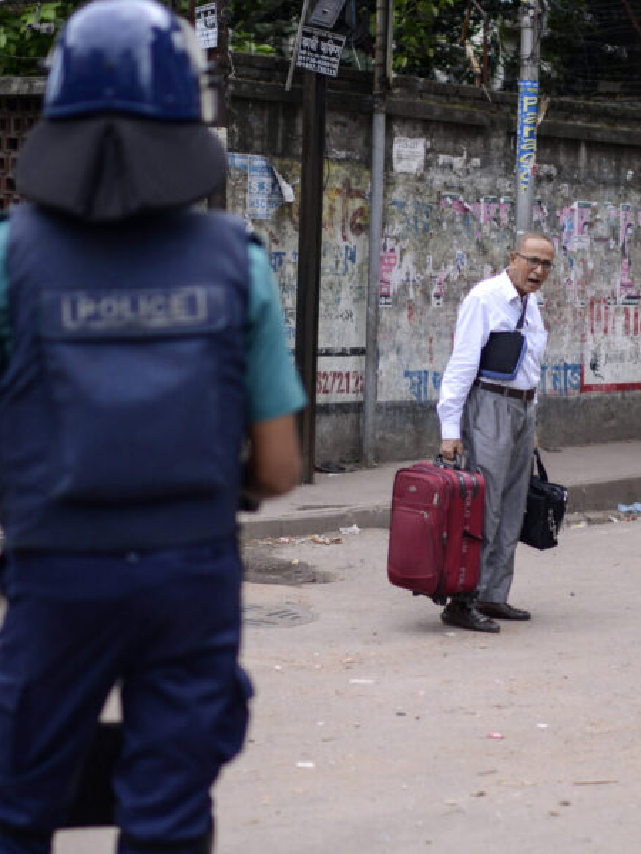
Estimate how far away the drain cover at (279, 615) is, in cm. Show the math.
Edges: (243, 616), (315, 615)
Real size ~ 34.9 cm
Size in pixels = sqrt((315 - 243)**2 + (616 - 615)**2) = 72 px
Focal length ~ 1630 px
Depth = focal length * real size / size in pixels = 1630 * 34.9 / 72 = 790.1 cm
